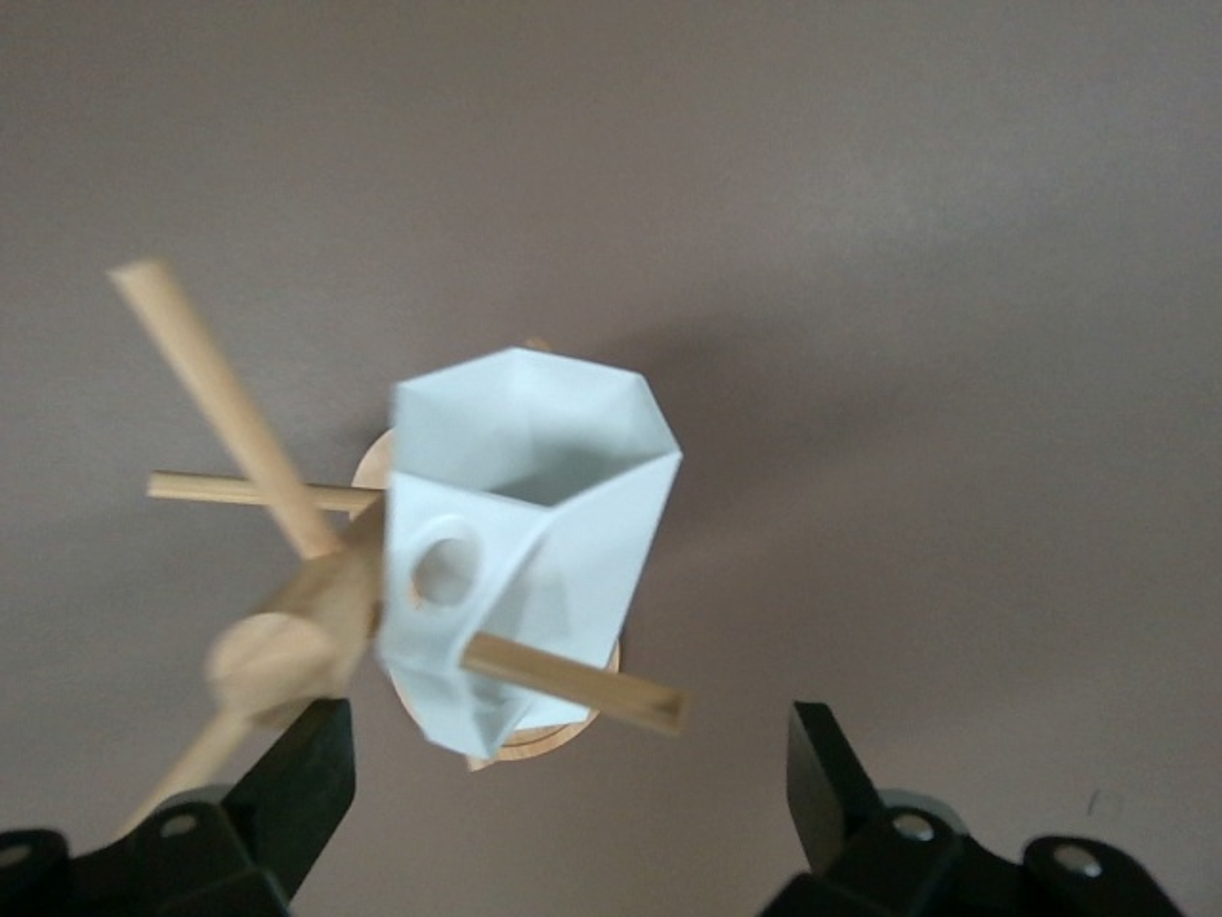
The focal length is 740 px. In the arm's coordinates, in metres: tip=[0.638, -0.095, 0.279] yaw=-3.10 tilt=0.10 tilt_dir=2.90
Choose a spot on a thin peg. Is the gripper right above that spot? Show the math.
Thin peg: at (575, 684)
Where the gripper would land: (564, 663)
Gap right in the picture ~ 0.002 m
Gap up in the picture ~ 0.013 m (measured in the arm's xy plane; from this camera angle, the point appears below the landing spot)
Picture right, in the arm's axes = (cos(yaw), sin(yaw)) = (cos(-3.10), sin(-3.10)) = (-0.999, -0.042)
Picture up, in the arm's axes = (-sin(yaw), cos(yaw)) = (0.042, -0.999)
Move = gap right * picture right + gap up * picture up = 0.002 * (-0.999, -0.042) + 0.013 * (0.042, -0.999) = (-0.001, -0.013) m
Goal = tip + move = (0.638, -0.095) + (-0.001, -0.013) = (0.637, -0.108) m
Distance to move = sqrt((-0.001)**2 + (-0.013)**2) = 0.013 m
Lined up (within 0.02 m)? 0.013 < 0.02, so yes
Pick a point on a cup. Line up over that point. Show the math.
Cup: at (526, 526)
Where the gripper would land: (564, 663)
Gap right in the picture ~ -0.009 m
Gap up in the picture ~ 0.045 m
Picture right, in the arm's axes = (cos(yaw), sin(yaw)) = (cos(-3.10), sin(-3.10)) = (-0.999, -0.042)
Picture up, in the arm's axes = (-sin(yaw), cos(yaw)) = (0.042, -0.999)
Move = gap right * picture right + gap up * picture up = -0.009 * (-0.999, -0.042) + 0.045 * (0.042, -0.999) = (0.011, -0.045) m
Goal = tip + move = (0.638, -0.095) + (0.011, -0.045) = (0.649, -0.140) m
Distance to move = sqrt(0.011**2 + (-0.045)**2) = 0.046 m
Lined up already (within 0.02 m)? 0.046 >= 0.02, so no
